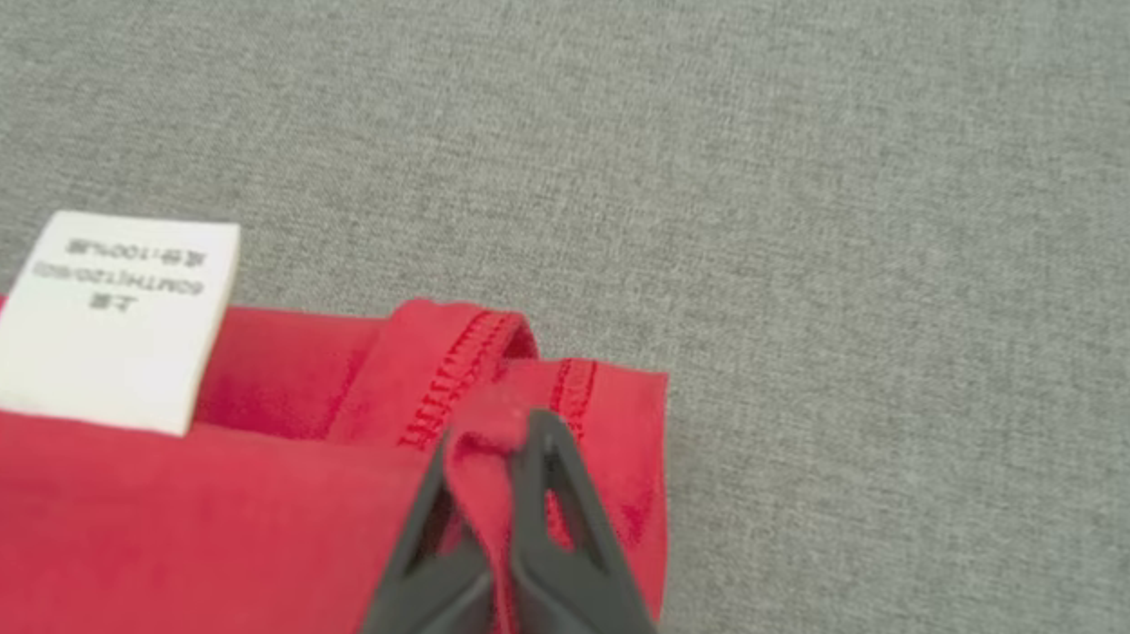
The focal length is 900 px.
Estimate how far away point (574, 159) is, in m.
0.201
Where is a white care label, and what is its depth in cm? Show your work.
Pixel: (105, 324)
Edge pixels: (6, 301), (215, 331)
Apparent size = sqrt((215 - 6)^2 + (331 - 301)^2) = 211 px
Physical size ≈ 2.9 cm
Distance = focal length * physical size / apparent size = 900 * 2.9 / 211 = 12.4 cm
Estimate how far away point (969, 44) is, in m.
0.218
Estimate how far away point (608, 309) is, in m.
0.182
